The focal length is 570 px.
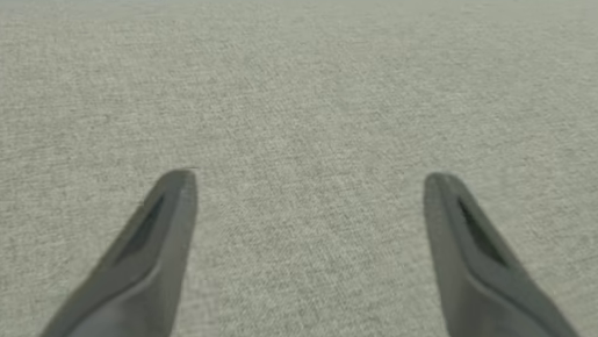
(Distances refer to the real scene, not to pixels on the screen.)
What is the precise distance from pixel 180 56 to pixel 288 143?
0.261 feet

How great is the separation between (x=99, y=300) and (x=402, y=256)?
0.123 metres

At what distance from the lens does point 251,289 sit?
0.162 metres

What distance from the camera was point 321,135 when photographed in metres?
0.223

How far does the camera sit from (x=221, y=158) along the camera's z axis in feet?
0.664

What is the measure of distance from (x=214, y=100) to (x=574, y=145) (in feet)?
0.518

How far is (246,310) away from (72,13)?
0.695ft

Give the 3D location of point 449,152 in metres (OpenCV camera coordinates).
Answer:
(0.061, -0.007, 0.228)

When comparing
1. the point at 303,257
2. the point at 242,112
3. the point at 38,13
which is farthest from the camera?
the point at 38,13

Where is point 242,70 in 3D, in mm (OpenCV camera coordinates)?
(-26, -45, 255)

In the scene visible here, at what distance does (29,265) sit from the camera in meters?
0.155

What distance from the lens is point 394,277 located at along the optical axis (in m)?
0.174

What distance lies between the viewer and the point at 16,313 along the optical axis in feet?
0.473

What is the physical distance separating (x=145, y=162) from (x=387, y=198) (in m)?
0.086

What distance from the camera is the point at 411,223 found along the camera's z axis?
0.192 meters

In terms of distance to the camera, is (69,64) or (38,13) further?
(38,13)

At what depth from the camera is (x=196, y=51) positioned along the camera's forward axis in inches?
10.49

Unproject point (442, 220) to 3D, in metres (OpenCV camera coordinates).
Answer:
(0.023, 0.008, 0.092)

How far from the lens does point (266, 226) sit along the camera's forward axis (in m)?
0.180

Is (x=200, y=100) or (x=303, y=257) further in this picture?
(x=200, y=100)

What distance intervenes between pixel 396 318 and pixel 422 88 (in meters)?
0.134

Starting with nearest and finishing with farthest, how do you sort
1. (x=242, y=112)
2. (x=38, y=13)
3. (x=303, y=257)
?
(x=303, y=257) → (x=242, y=112) → (x=38, y=13)
